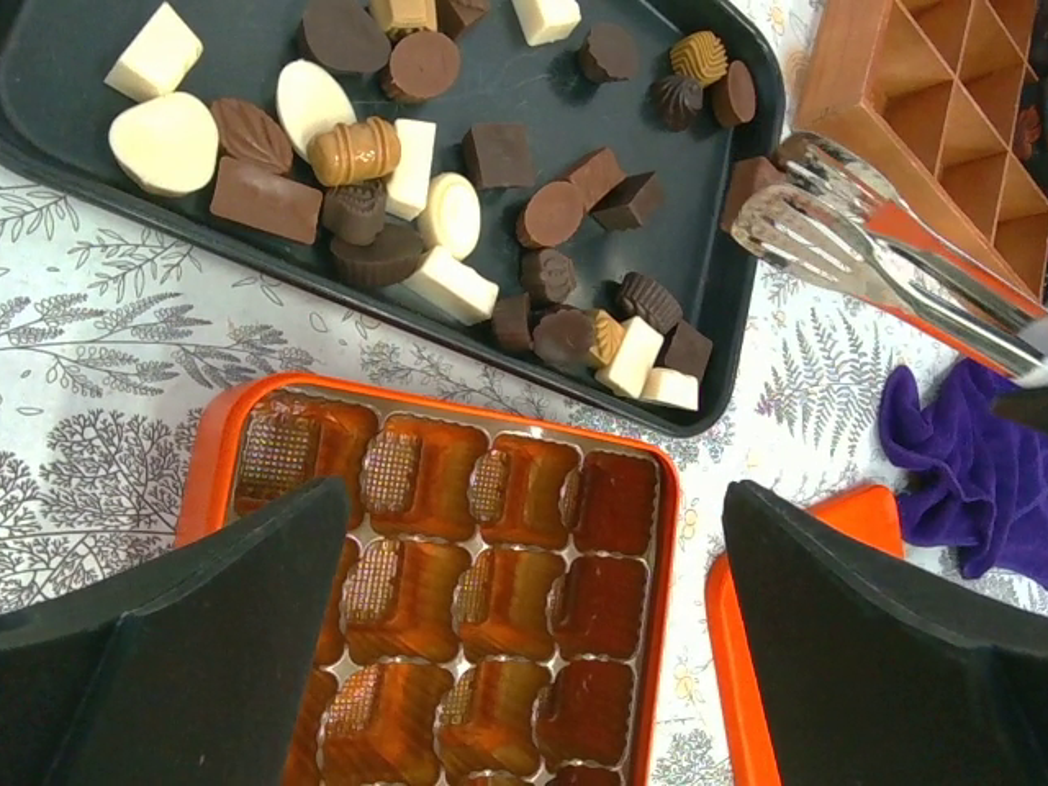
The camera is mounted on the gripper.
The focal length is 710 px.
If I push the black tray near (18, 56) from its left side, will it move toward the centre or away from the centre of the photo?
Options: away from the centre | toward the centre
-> toward the centre
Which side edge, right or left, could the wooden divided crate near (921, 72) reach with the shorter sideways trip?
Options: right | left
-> right
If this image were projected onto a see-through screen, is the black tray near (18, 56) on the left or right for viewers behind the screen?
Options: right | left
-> right
